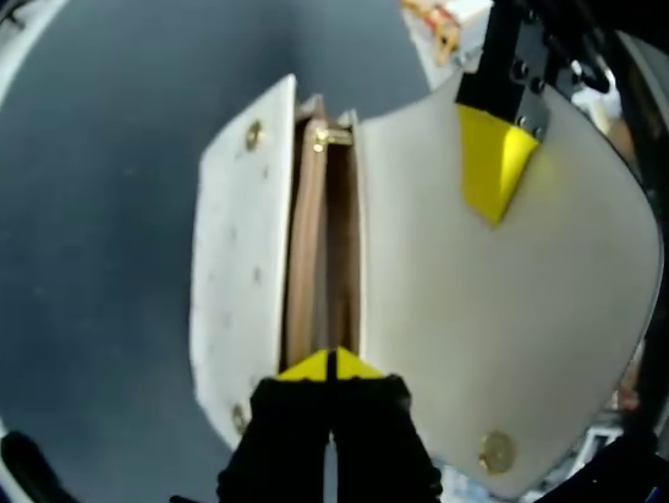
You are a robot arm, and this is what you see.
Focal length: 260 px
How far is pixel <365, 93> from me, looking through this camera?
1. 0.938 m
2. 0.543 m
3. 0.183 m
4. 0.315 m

4

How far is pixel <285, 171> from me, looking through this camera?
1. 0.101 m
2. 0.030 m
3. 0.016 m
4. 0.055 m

1

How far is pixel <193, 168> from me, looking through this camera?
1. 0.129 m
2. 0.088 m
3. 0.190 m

3

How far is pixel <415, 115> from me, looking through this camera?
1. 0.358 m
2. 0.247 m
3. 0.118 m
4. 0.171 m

3

